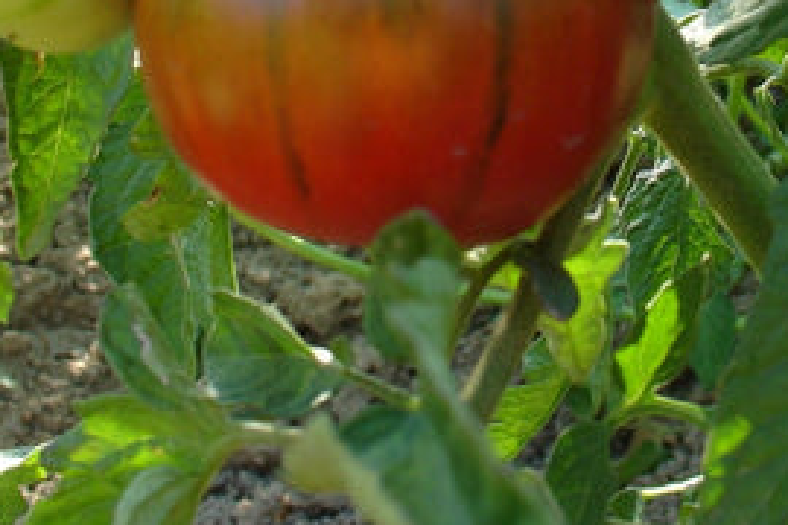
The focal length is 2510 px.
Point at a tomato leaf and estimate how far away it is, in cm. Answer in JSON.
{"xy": [159, 226], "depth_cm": 53.3}
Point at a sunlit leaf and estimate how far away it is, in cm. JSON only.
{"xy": [56, 126], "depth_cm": 52.2}
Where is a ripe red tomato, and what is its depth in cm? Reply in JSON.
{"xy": [398, 27], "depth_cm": 38.9}
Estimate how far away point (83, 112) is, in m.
0.522
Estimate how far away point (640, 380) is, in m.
0.583
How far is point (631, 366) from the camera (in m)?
0.584
